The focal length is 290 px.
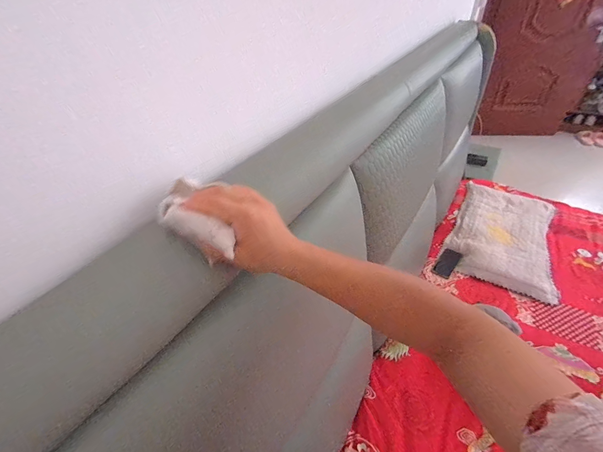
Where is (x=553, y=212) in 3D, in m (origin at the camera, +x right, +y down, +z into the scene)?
(1.254, -0.067, 1.459)

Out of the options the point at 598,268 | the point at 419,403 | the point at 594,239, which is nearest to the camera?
the point at 419,403

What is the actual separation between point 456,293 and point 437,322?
95.1 centimetres

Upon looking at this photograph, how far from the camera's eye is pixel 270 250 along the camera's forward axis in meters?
0.316

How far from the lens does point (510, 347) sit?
0.282 metres

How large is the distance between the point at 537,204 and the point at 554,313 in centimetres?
66.0

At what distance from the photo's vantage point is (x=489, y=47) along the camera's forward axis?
1.340 metres

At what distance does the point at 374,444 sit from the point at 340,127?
0.877 metres

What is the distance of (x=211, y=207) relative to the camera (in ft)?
0.997

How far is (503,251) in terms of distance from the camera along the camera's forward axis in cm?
122.0

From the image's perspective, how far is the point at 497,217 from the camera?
1375 mm

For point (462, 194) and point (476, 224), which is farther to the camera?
point (462, 194)

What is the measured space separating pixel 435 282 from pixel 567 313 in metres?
0.443

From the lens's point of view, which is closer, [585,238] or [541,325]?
[541,325]

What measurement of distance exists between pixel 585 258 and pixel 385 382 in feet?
3.484

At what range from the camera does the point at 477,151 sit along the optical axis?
6.421 feet

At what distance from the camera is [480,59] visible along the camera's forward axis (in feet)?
4.388

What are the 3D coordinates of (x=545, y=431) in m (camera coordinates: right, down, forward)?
(0.175, 0.147, 0.210)

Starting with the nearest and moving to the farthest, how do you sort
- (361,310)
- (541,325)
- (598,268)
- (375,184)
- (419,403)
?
(361,310) < (375,184) < (419,403) < (541,325) < (598,268)

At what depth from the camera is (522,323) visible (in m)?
1.038

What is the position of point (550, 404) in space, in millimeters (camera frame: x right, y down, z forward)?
(186, 133, 219)

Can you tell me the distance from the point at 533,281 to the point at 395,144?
921 mm
